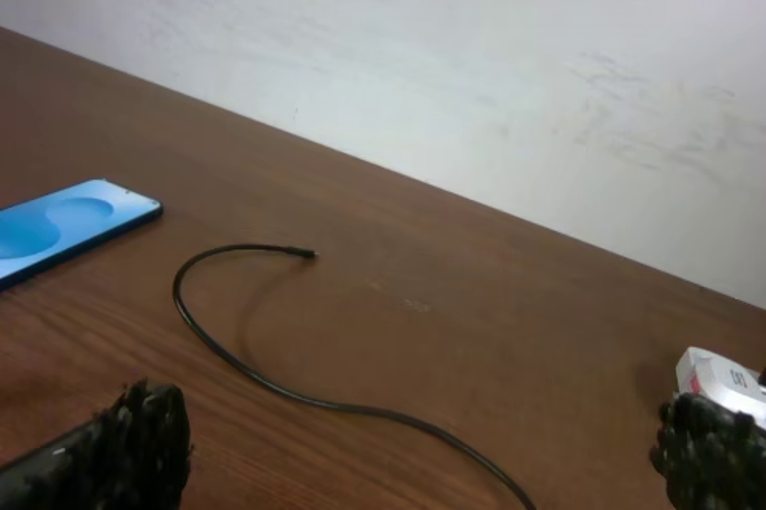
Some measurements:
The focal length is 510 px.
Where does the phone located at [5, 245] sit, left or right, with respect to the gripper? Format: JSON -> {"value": "left"}
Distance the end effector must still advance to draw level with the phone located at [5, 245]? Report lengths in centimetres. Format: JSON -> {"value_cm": 23.3}
